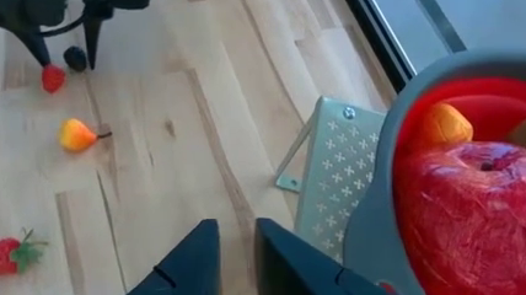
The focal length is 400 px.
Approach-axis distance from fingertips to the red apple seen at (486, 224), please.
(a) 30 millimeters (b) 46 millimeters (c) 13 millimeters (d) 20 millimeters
b
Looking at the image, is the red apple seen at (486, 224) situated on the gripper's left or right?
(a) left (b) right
b
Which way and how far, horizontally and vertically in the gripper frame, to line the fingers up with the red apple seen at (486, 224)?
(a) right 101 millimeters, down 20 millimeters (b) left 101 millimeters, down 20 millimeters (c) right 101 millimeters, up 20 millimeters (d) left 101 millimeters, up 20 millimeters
a
